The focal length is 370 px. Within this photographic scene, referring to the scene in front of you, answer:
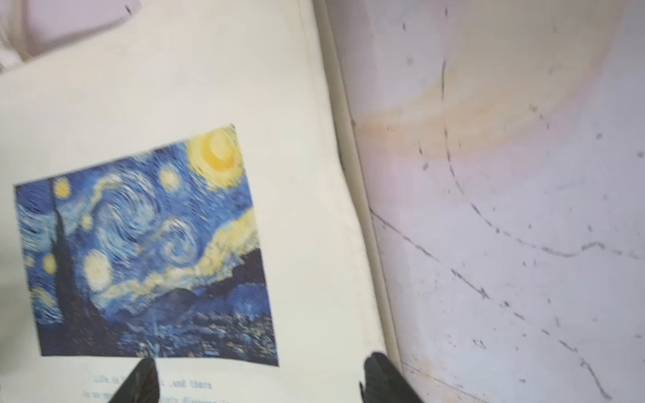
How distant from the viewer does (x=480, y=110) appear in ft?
0.645

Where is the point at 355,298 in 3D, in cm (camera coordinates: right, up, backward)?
(1.6, -5.0, -22.4)

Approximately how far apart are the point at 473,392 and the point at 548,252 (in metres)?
0.080

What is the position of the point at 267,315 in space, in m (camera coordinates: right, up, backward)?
(-0.037, -0.067, -0.244)

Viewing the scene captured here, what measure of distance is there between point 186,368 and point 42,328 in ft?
0.493

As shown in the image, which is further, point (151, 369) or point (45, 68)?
point (45, 68)

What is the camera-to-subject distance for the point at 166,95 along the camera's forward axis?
0.798 ft

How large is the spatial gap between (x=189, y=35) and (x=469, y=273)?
0.682 ft

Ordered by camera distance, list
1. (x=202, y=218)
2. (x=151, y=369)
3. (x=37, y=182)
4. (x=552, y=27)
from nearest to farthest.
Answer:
1. (x=151, y=369)
2. (x=552, y=27)
3. (x=202, y=218)
4. (x=37, y=182)

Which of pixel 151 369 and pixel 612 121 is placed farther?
pixel 612 121

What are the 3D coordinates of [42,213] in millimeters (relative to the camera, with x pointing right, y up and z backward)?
(-242, -10, -288)

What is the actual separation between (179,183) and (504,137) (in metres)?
0.198

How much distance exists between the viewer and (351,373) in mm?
231

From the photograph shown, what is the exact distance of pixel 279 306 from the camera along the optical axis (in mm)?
240

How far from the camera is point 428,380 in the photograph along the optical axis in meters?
0.230

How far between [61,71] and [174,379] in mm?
241

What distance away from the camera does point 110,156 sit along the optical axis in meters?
0.268

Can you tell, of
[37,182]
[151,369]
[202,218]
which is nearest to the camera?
[151,369]

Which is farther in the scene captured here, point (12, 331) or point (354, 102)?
point (12, 331)

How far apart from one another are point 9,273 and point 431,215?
349mm

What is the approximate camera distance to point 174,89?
240mm

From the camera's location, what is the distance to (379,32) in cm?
20.2

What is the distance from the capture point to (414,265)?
221 millimetres
